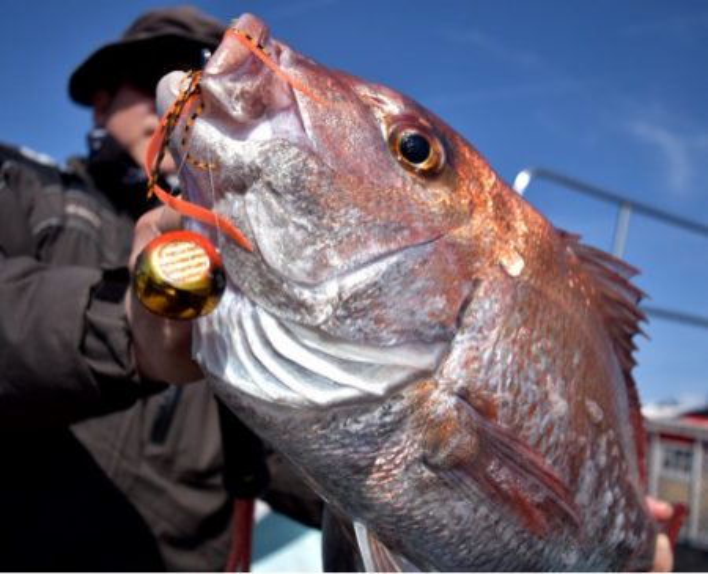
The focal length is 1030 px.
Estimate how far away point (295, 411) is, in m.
0.810
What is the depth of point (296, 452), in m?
0.830
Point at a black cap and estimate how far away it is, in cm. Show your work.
Location: (148, 51)
Endpoints: (70, 87), (217, 21)
Span in pixels = sqrt((217 - 70)**2 + (87 - 21)**2) = 161 px
Physical span ~ 25.0 cm
Distance from the camera = focal length * physical span / span in pixels = 1030 * 25.0 / 161 = 159.9 cm
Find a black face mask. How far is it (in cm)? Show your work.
Location: (117, 173)
Endpoints: (90, 132), (143, 211)
Span in pixels = sqrt((143 - 90)**2 + (211 - 132)**2) = 95 px
Physical span ~ 14.5 cm
Distance from the camera = focal length * physical span / span in pixels = 1030 * 14.5 / 95 = 157.2 cm
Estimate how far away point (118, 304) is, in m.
0.941
